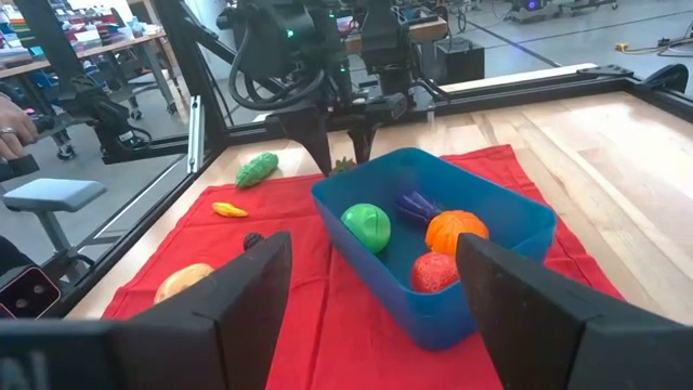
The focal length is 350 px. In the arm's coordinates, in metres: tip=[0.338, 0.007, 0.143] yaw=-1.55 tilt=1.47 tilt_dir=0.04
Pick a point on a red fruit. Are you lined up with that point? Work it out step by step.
Red fruit: pixel (434, 271)
Spot straight below the gripper: below the image
Offset right in the image ≈ 0.036 m
Offset up in the image ≈ 0.118 m
Image right, in the arm's axes = (cos(yaw), sin(yaw)) = (cos(-1.55), sin(-1.55)) = (0.021, -1.000)
Image up, in the arm's axes = (-sin(yaw), cos(yaw)) = (1.000, 0.021)
Move = offset right * image right + offset up * image up = 0.036 * (0.021, -1.000) + 0.118 * (1.000, 0.021) = (0.119, -0.034) m
New position = tip + move = (0.338, 0.007) + (0.119, -0.034) = (0.457, -0.027) m
Length of the move = sqrt(0.119^2 + (-0.034)^2) = 0.124 m
Lined up (within 0.02 m)? 0.124 >= 0.02, so no
